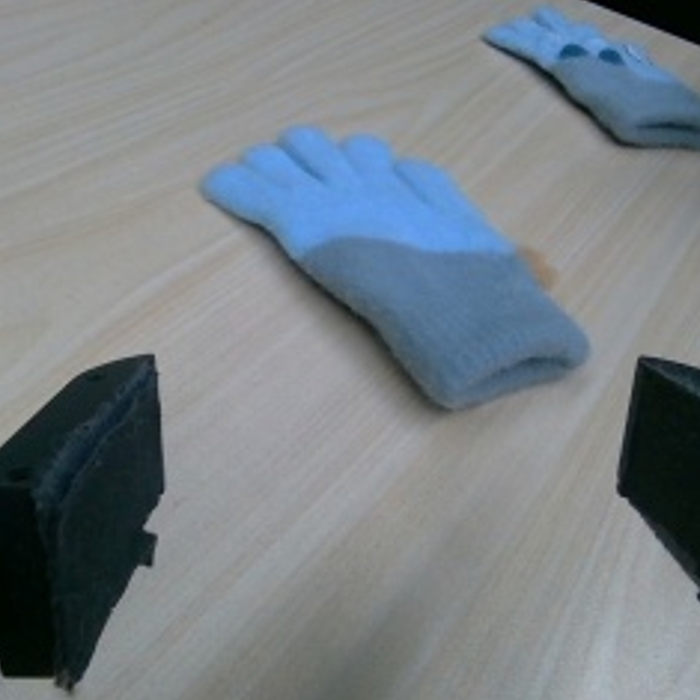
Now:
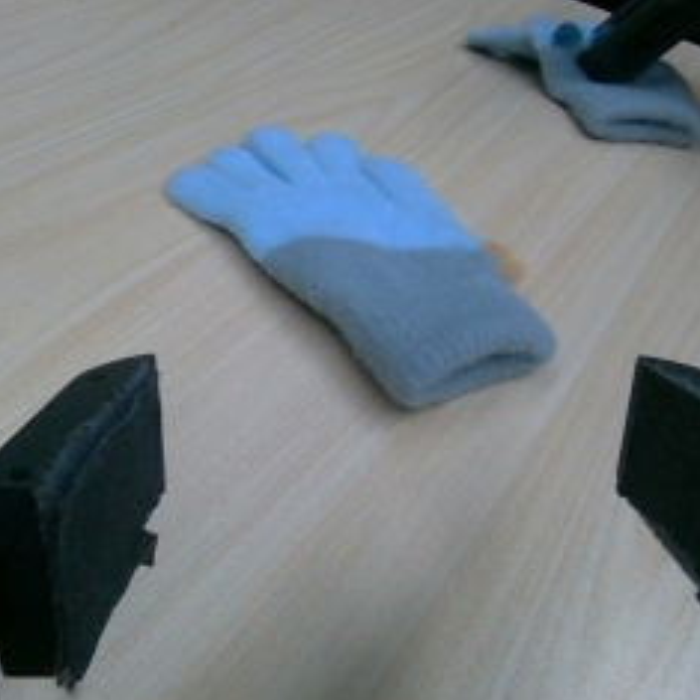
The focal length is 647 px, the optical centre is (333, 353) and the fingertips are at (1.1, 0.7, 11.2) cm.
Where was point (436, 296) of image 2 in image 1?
[473, 299]
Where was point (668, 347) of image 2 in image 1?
[696, 355]
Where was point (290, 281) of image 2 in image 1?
[329, 281]
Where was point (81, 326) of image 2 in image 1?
[123, 319]
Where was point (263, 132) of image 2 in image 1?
[297, 131]
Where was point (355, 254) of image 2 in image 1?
[392, 255]
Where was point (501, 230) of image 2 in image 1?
[533, 235]
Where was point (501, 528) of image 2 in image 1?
[537, 529]
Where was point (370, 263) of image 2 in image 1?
[407, 265]
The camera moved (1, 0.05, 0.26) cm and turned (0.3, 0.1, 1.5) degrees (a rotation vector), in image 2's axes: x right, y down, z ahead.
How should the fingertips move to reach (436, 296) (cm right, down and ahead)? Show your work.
Match in image 1: (473, 299)
Lens distortion: small
With the camera's turn undone = (473, 299) rotated by (-0.3, -0.1, -1.5) degrees = (470, 299)
Disparity in x = 470 - 436 = 34 px
Pixels from centre = 470 - 333 = 137 px
Depth = (focal length * move right - pixels from centre * move ahead) / disparity = (647 * 1 - 137 * 0.26) / 34 = (647 - 35.62) / 34 = 611.38 / 34 = 18.0 cm
Right of the camera = (x - centre x) * depth / focal length = (436 - 333) * 18.0 / 647 = 2.9 cm
Down from the camera = (y - centre y) * depth / focal length = (296 - 353) * 18.0 / 647 = -1.6 cm
From the fingertips = (right, down, depth) - fingertips = (2.9, -1.6, 18.0) - (1.1, 0.7, 11.2) = (1.8, -2.3, 6.8) cm
Between the fingers? no
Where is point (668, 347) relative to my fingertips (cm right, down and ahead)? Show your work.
Match in image 1: (696, 355)
Lens distortion: small
With the camera's turn undone = (696, 355) rotated by (-0.3, -0.1, -1.5) degrees = (694, 349)
Disparity in x = 694 - 668 = 26 px
Pixels from centre = 694 - 333 = 361 px
Depth = (focal length * move right - pixels from centre * move ahead) / disparity = (647 * 1 - 361 * 0.26) / 26 = (647 - 93.86) / 26 = 553.14 / 26 = 21.3 cm
Right of the camera = (x - centre x) * depth / focal length = (668 - 333) * 21.3 / 647 = 11.0 cm
Down from the camera = (y - centre y) * depth / focal length = (347 - 353) * 21.3 / 647 = -0.2 cm
From the fingertips = (right, down, depth) - fingertips = (11.0, -0.2, 21.3) - (1.1, 0.7, 11.2) = (9.9, -0.9, 10.1) cm
Between the fingers? no
